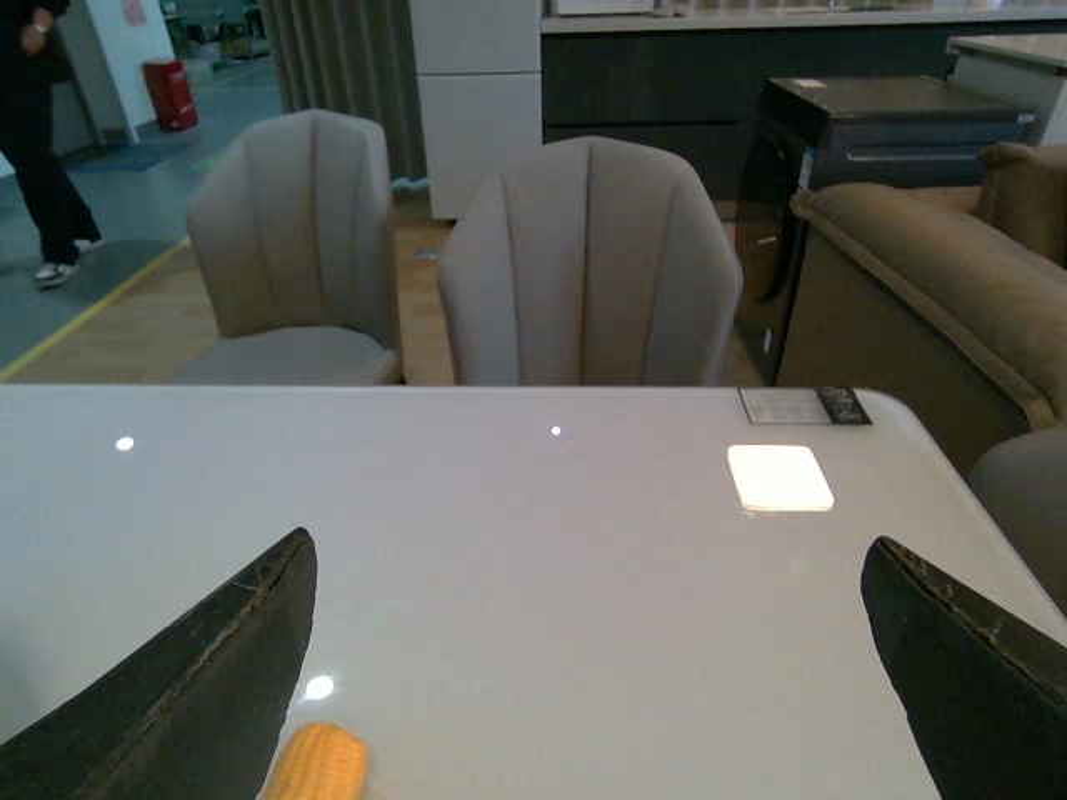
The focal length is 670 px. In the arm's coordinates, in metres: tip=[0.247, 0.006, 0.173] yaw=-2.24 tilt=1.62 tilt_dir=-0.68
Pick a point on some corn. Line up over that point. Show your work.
Corn: at (324, 759)
Where the gripper would land: below the image
Gap right in the image: about -0.142 m
Gap up in the image: about 0.177 m
Image right, in the arm's axes = (cos(yaw), sin(yaw)) = (cos(-2.24), sin(-2.24)) = (-0.620, -0.784)
Image up, in the arm's axes = (-sin(yaw), cos(yaw)) = (0.784, -0.620)
Move = gap right * image right + gap up * image up = -0.142 * (-0.620, -0.784) + 0.177 * (0.784, -0.620) = (0.227, 0.002) m
Target = tip + move = (0.247, 0.006) + (0.227, 0.002) = (0.474, 0.008) m
Length of the move = sqrt(0.227^2 + 0.002^2) = 0.227 m
Lined up already (within 0.02 m)? 0.227 >= 0.02, so no
